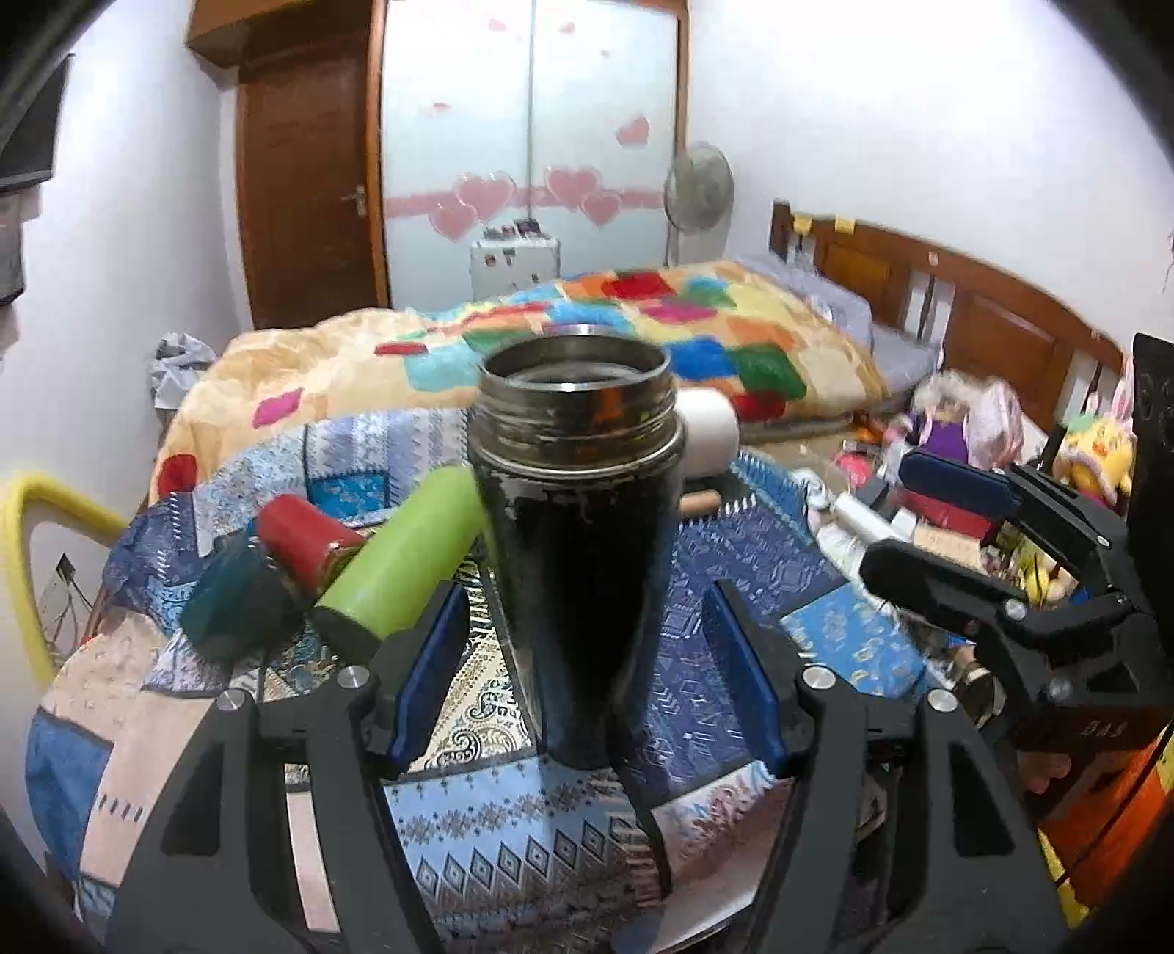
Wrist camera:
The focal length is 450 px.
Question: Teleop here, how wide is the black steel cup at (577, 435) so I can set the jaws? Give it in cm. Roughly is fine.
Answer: 6cm

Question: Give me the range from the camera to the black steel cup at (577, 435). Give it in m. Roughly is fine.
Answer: 0.11m

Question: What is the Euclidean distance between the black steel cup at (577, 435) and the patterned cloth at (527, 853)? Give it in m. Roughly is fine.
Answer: 0.20m

